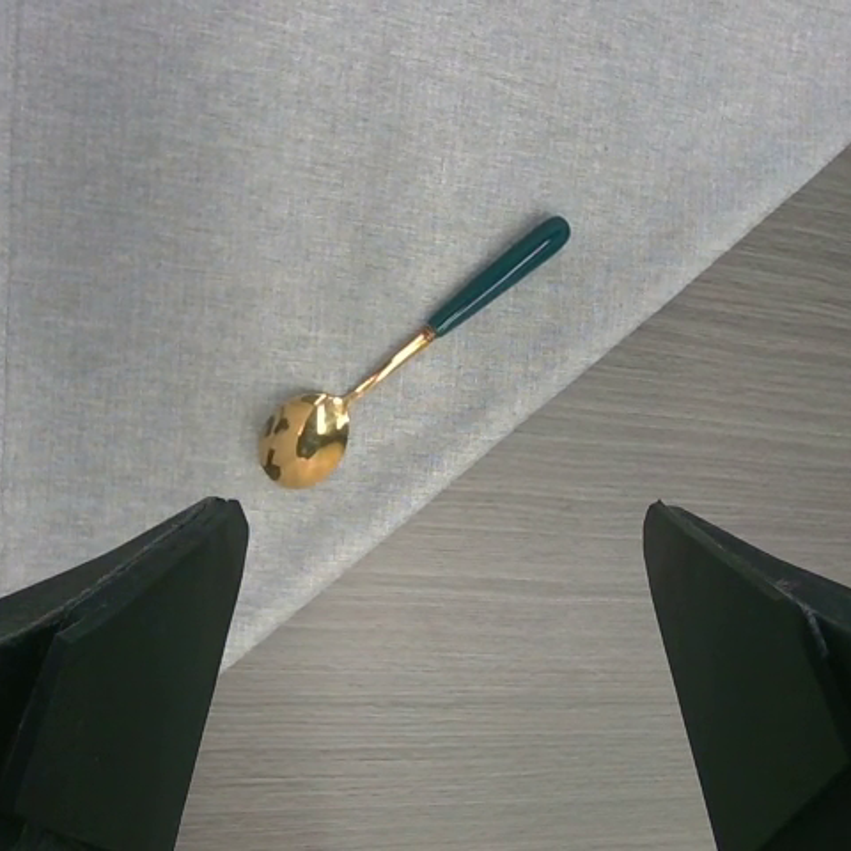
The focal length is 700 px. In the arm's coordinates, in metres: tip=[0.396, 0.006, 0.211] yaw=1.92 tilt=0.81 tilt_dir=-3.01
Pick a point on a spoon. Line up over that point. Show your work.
Spoon: at (309, 440)
Spot straight below the gripper: (356, 432)
Offset right in the image: about -0.023 m
Offset up in the image: about -0.001 m
Image right, in the arm's axes = (cos(yaw), sin(yaw)) = (cos(1.92), sin(1.92)) = (-0.342, 0.940)
Image up, in the arm's axes = (-sin(yaw), cos(yaw)) = (-0.940, -0.342)
Move = offset right * image right + offset up * image up = -0.023 * (-0.342, 0.940) + (-0.001) * (-0.940, -0.342) = (0.009, -0.021) m
Goal = tip + move = (0.396, 0.006) + (0.009, -0.021) = (0.405, -0.015) m
Distance to move = sqrt(0.009^2 + (-0.021)^2) = 0.023 m
Already lined up (within 0.02 m)? 0.023 >= 0.02, so no
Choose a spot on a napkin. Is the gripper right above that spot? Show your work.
Napkin: at (210, 195)
Spot straight below the gripper: (356, 432)
Offset right in the image: about -0.063 m
Offset up in the image: about 0.107 m
Image right, in the arm's axes = (cos(yaw), sin(yaw)) = (cos(1.92), sin(1.92)) = (-0.342, 0.940)
Image up, in the arm's axes = (-sin(yaw), cos(yaw)) = (-0.940, -0.342)
Move = offset right * image right + offset up * image up = -0.063 * (-0.342, 0.940) + 0.107 * (-0.940, -0.342) = (-0.079, -0.096) m
Goal = tip + move = (0.396, 0.006) + (-0.079, -0.096) = (0.317, -0.090) m
Distance to move = sqrt((-0.079)^2 + (-0.096)^2) = 0.124 m
Lined up (within 0.02 m)? 0.124 >= 0.02, so no
